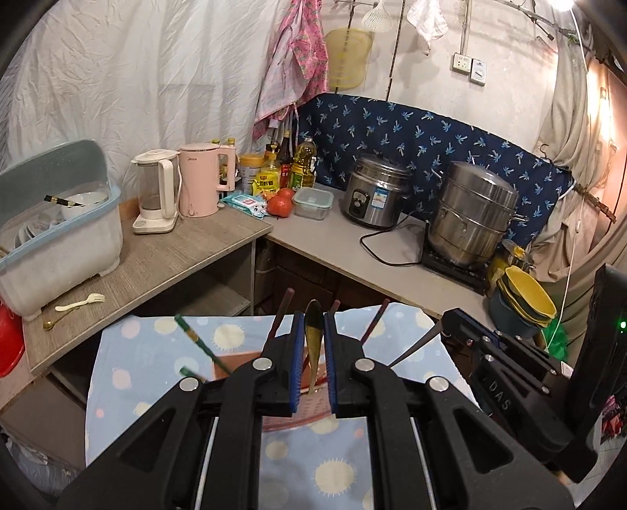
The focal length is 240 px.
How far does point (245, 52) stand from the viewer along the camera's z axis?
71.0 centimetres

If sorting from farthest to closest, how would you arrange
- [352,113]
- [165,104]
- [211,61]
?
[352,113] → [211,61] → [165,104]

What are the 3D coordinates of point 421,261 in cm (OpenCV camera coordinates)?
(35.4, 2.1, 74.3)

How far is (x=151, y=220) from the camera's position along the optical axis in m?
0.606

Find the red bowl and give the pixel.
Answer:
(10, 345)

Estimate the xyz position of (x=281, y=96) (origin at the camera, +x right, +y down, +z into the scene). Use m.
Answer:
(-0.157, -0.763, 0.980)

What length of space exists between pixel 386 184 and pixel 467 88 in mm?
708

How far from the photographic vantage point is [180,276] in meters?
0.494

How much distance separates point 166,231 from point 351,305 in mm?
644

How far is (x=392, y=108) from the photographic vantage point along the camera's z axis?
0.913m

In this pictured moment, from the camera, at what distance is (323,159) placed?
124.3cm

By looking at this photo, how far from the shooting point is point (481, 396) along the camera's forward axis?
8.8cm

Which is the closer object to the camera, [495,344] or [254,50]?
[495,344]

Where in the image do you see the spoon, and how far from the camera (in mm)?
[314,334], 124 mm

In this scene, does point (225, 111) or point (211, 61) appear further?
point (225, 111)

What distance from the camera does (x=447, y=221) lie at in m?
0.686

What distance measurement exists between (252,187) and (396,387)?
989 mm

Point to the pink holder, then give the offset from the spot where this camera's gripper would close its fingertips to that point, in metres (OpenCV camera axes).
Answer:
(311,404), offset (-0.002, 0.169, 0.153)

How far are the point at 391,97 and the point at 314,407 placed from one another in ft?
4.176

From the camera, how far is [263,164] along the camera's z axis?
921 millimetres
